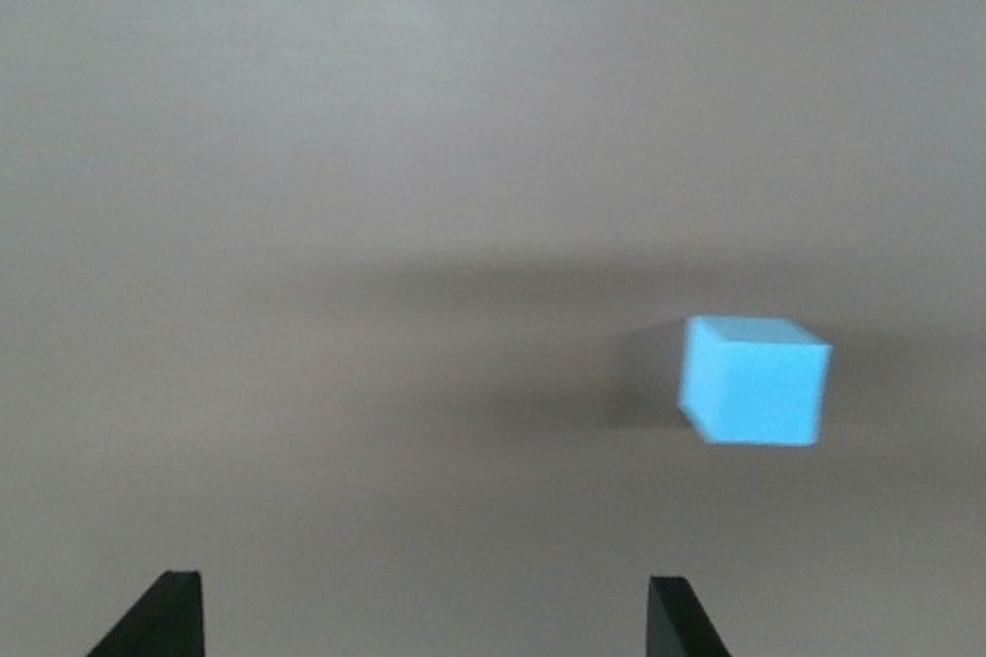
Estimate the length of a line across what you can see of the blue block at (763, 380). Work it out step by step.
True span: about 8.7 cm
Opposite edges: (682, 376), (824, 384)
Apparent span = sqrt((824 - 682)^2 + (384 - 376)^2) = 142 px
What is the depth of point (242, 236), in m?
0.455
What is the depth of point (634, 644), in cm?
52.6
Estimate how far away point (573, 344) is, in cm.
47.5
